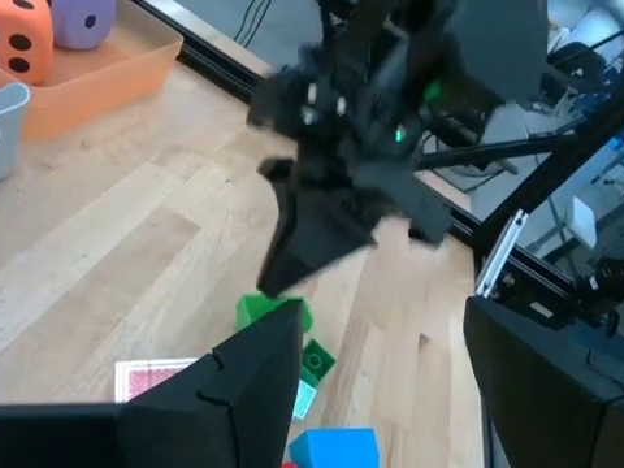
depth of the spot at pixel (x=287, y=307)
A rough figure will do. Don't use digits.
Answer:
One hundred one millimetres.
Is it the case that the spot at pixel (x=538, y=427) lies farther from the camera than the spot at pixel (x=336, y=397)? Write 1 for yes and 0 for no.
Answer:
0
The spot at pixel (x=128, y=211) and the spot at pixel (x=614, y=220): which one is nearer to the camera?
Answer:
The spot at pixel (x=128, y=211).
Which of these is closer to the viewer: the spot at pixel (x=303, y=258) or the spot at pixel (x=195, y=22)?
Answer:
The spot at pixel (x=303, y=258).
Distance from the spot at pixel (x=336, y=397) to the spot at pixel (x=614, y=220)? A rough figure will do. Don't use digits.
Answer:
One thousand four hundred eight millimetres.
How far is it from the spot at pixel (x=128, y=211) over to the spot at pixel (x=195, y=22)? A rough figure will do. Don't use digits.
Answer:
Four hundred ninety-seven millimetres.
